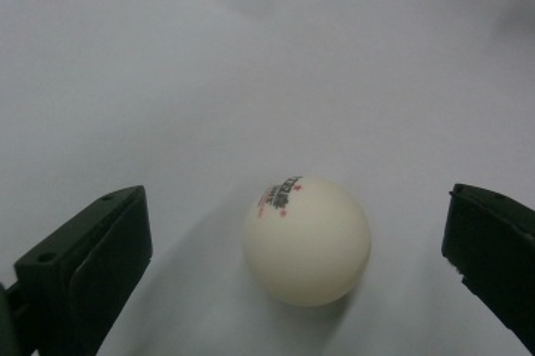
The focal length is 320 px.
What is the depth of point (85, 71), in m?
0.160
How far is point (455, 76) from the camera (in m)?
0.203
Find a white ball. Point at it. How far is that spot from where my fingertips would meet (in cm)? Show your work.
Where the fingertips would meet: at (292, 199), depth: about 11.4 cm
White ball: at (306, 242), depth: about 8.7 cm
Ahead = object depth - fingertip depth = 8.7 - 11.4 = -2.7 cm
Right of the fingertips: about 0.2 cm
Down from the fingertips: about 1.0 cm
Straight-line distance = sqrt(ahead^2 + right^2 + down^2) = sqrt((-2.7)^2 + 0.2^2 + 1.0^2) = 2.9 cm
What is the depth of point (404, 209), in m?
0.141
